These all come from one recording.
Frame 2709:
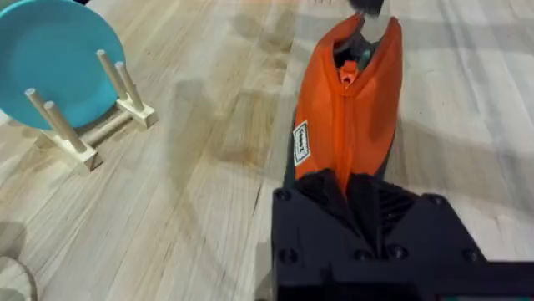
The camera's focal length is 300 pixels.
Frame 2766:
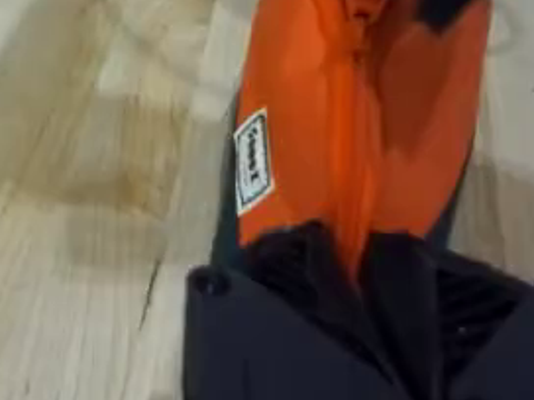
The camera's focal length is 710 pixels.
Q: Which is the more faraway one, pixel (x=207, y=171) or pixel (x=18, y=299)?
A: Pixel (x=207, y=171).
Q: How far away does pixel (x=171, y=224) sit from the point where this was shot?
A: 286 millimeters.
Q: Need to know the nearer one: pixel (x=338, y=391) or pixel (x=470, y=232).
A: Pixel (x=338, y=391).
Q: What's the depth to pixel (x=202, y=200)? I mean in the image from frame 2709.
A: 269 millimeters.
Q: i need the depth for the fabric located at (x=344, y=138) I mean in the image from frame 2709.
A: 211 millimeters.
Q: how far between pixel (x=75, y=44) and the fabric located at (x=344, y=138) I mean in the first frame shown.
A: 242 millimeters.
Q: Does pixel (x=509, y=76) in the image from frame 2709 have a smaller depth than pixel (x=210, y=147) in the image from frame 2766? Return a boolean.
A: False
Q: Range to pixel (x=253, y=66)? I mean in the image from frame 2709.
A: 379 millimeters.
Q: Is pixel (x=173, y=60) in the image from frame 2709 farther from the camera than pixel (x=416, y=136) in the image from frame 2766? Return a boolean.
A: True
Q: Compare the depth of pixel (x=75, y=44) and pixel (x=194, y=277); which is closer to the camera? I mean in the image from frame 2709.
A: Pixel (x=194, y=277).
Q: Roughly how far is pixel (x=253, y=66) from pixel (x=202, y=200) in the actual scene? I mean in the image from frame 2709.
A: 190 millimeters.
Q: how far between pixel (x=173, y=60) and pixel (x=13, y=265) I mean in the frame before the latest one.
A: 263 millimeters.
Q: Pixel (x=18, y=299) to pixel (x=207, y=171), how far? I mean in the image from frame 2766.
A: 95 millimeters.
